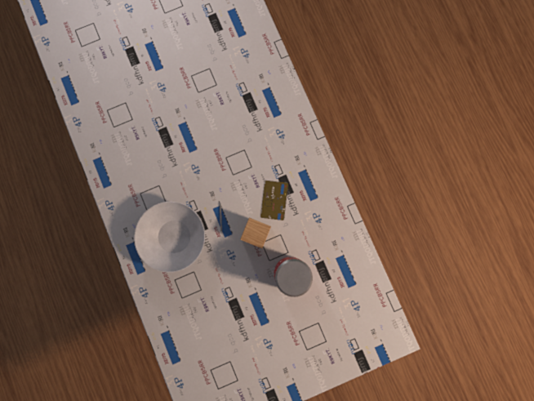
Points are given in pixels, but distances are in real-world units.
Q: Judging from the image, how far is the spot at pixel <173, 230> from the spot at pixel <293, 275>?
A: approx. 30 centimeters
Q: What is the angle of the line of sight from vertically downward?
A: approx. 5°
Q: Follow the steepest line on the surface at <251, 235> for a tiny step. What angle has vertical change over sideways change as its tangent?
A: approx. 0°
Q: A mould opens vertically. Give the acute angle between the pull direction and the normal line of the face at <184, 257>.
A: approx. 46°
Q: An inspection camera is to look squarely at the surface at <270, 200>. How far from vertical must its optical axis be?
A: approx. 0°
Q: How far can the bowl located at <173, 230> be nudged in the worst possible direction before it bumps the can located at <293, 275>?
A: approx. 16 centimeters
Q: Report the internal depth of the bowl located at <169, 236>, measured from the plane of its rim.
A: approx. 4 centimeters
